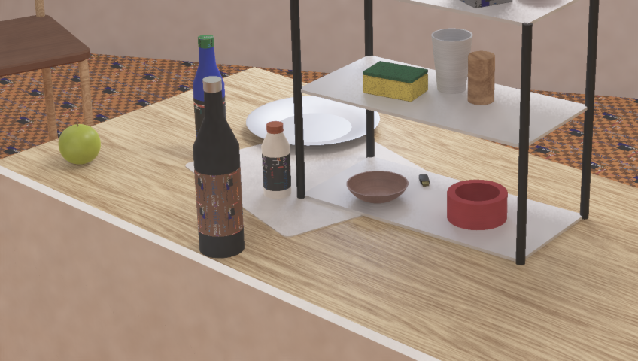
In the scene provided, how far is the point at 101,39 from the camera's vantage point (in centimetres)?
585.3

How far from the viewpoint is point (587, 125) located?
8.484 ft

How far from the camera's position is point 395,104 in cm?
260.5

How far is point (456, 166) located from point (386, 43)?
2.67m

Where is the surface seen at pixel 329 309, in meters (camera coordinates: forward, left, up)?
(2.395, -0.017, -0.199)

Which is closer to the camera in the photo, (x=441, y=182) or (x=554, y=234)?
(x=554, y=234)

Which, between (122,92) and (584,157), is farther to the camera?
(122,92)

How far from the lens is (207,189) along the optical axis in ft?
8.26

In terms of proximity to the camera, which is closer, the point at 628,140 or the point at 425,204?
the point at 425,204

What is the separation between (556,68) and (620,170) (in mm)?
699

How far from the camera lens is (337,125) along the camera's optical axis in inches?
120.65

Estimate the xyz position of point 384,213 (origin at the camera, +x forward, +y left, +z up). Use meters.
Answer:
(2.685, -0.113, -0.058)

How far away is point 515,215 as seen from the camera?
8.743ft

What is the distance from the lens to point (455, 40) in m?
2.60

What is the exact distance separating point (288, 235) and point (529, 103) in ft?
1.61

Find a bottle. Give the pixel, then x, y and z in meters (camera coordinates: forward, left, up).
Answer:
[217,179], at (2.506, 0.163, 0.002)

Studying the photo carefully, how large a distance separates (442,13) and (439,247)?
2915mm

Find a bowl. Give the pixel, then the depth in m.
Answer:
(377,186), 2.777 m

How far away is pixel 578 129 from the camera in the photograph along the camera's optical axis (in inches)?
199.52
